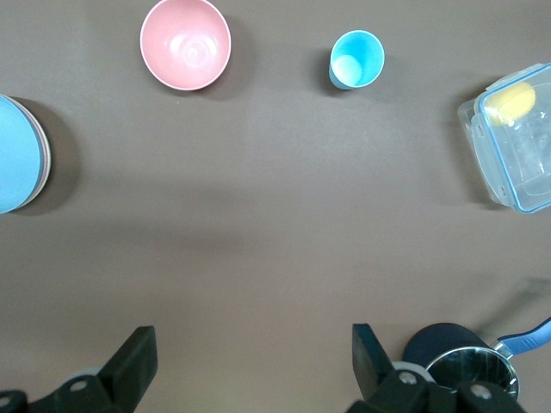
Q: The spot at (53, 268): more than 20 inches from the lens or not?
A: Yes
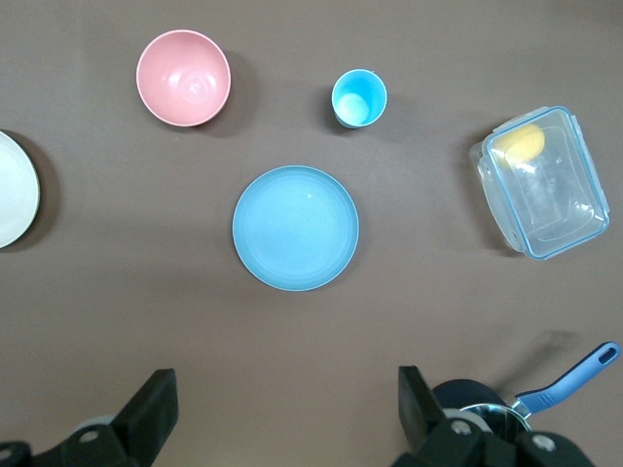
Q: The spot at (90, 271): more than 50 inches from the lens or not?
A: No
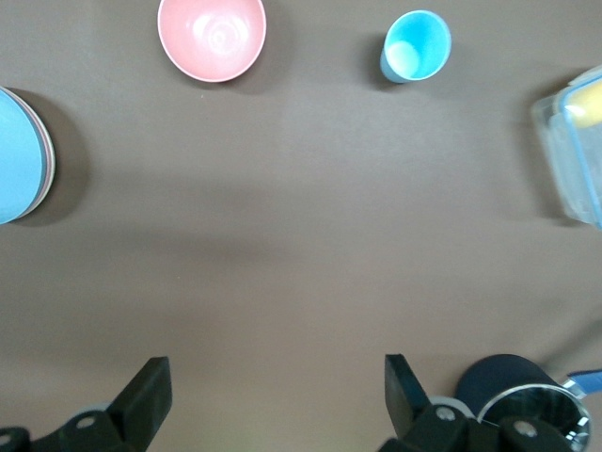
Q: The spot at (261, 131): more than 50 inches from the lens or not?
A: No
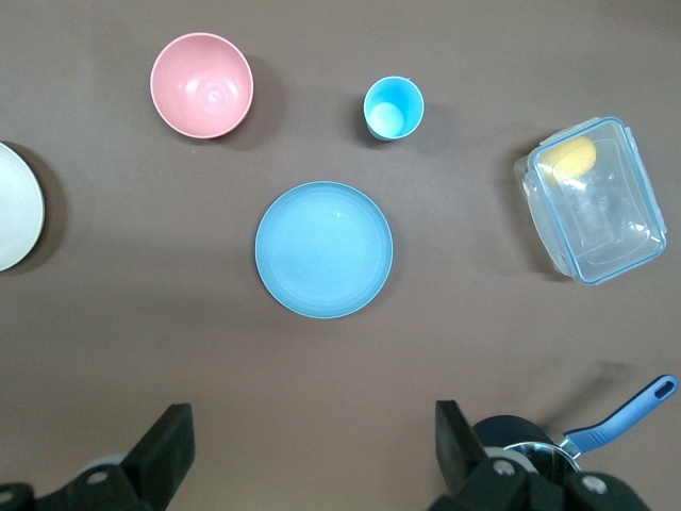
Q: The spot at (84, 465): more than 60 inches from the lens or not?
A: No
